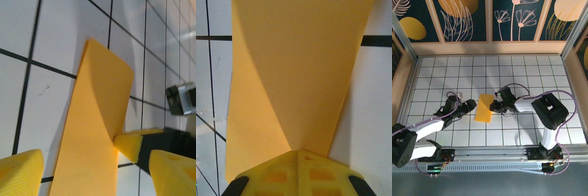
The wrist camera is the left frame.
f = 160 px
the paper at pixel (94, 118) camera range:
18.9 centimeters
